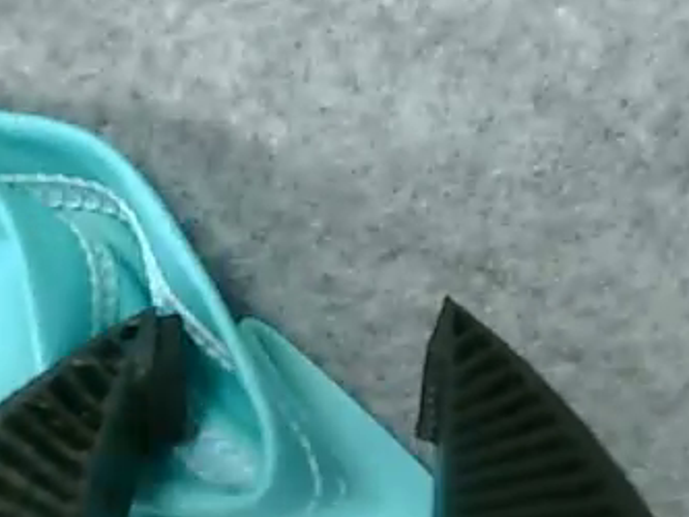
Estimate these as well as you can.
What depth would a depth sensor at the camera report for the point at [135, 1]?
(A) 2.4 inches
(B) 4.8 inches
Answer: B
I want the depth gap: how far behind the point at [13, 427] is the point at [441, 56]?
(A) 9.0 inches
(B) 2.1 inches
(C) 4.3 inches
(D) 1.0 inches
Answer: D
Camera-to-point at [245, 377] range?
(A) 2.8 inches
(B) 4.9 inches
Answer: B
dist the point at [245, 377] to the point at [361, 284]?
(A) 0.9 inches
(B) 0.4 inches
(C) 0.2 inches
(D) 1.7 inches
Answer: A
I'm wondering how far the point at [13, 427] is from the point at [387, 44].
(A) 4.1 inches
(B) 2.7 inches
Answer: B
